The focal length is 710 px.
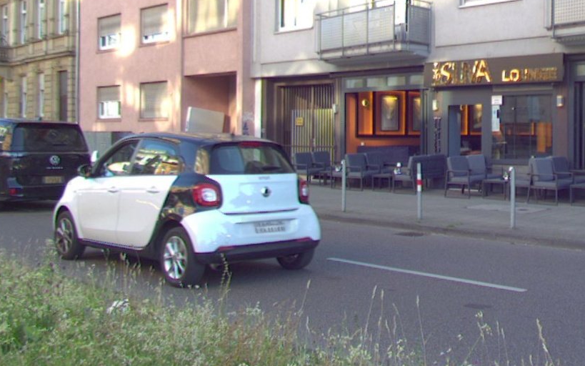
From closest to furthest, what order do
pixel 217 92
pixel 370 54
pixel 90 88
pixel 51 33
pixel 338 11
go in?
pixel 370 54, pixel 338 11, pixel 217 92, pixel 90 88, pixel 51 33

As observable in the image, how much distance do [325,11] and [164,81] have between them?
952 centimetres

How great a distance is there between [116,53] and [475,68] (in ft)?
62.1

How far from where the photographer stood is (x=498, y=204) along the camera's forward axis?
47.6 ft

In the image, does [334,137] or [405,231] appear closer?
[405,231]

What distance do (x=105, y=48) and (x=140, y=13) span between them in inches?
130

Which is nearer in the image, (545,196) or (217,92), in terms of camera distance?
(545,196)

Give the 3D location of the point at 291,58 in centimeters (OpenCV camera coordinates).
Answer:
(-1, -369, 2192)

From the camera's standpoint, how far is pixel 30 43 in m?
37.3

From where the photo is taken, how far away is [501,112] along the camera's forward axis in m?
16.3

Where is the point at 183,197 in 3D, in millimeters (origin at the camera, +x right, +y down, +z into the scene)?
(-1020, 128, 7377)

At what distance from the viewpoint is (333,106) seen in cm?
2497

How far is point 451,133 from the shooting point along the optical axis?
17.7 metres

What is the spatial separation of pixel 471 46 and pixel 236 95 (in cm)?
1252

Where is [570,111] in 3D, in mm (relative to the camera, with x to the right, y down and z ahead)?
(6014, -1473, 14698)

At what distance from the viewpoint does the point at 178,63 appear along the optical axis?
86.7 feet

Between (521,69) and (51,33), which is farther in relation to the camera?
(51,33)

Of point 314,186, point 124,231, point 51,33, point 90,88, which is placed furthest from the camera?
point 51,33

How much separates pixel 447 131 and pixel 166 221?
1129 centimetres

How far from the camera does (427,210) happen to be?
13.9m

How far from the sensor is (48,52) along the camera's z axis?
3596cm

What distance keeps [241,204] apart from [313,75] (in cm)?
1477

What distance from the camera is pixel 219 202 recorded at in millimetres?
6826
